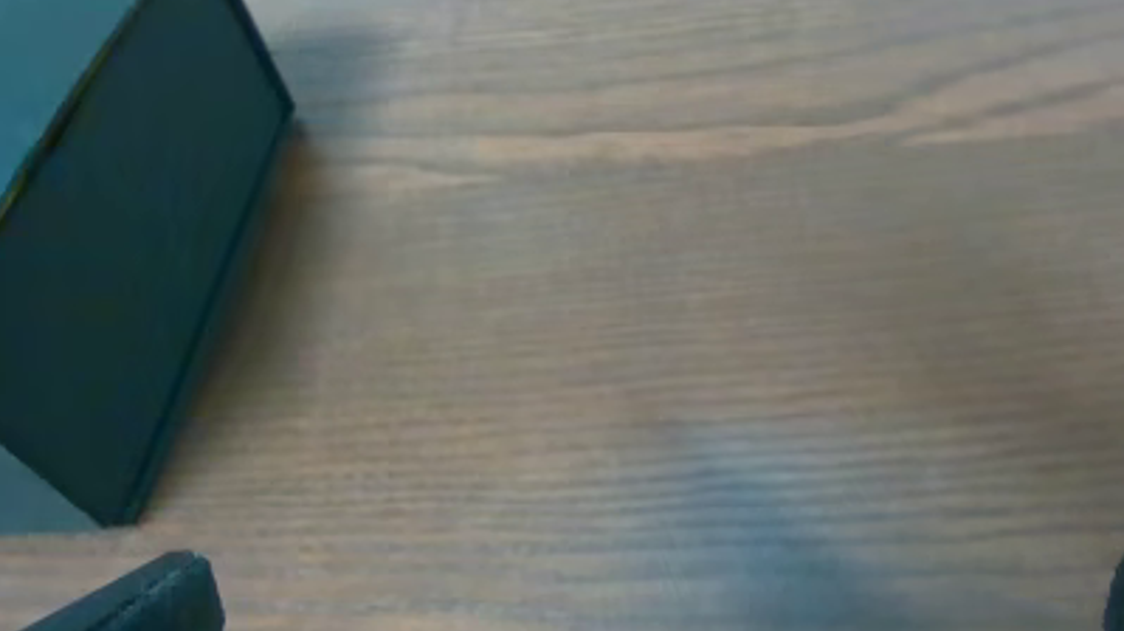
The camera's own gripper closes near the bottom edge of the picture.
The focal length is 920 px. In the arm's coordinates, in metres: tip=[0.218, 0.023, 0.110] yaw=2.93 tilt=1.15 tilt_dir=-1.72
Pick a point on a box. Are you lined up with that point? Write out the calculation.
Box: pixel (23, 100)
Spot straight below the gripper: below the image
Offset right in the image ~ -0.168 m
Offset up in the image ~ 0.153 m
Image right, in the arm's axes = (cos(yaw), sin(yaw)) = (cos(2.93), sin(2.93)) = (-0.978, 0.210)
Image up, in the arm's axes = (-sin(yaw), cos(yaw)) = (-0.210, -0.978)
Move = offset right * image right + offset up * image up = -0.168 * (-0.978, 0.210) + 0.153 * (-0.210, -0.978) = (0.132, -0.185) m
Target = tip + move = (0.218, 0.023) + (0.132, -0.185) = (0.350, -0.162) m
Distance to move = sqrt(0.132**2 + (-0.185)**2) = 0.227 m
Lined up (within 0.02 m)? 0.227 >= 0.02, so no
